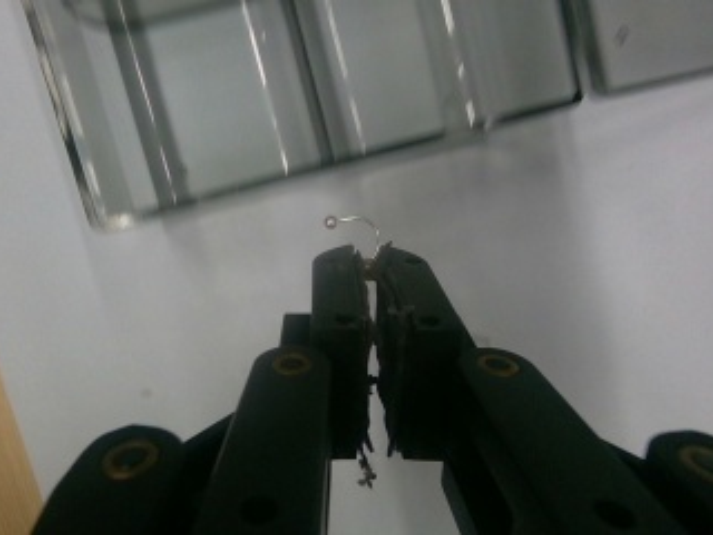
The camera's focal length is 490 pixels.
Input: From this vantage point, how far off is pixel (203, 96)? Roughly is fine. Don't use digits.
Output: fifteen centimetres
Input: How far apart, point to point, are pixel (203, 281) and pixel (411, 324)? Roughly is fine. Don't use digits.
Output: ten centimetres
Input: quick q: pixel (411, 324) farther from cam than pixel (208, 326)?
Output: no
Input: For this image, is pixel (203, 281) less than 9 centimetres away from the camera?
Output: no
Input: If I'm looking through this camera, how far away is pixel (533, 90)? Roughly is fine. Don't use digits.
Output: sixteen centimetres
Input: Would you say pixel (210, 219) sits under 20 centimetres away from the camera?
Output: yes
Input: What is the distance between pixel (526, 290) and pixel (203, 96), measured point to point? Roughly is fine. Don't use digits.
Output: thirteen centimetres
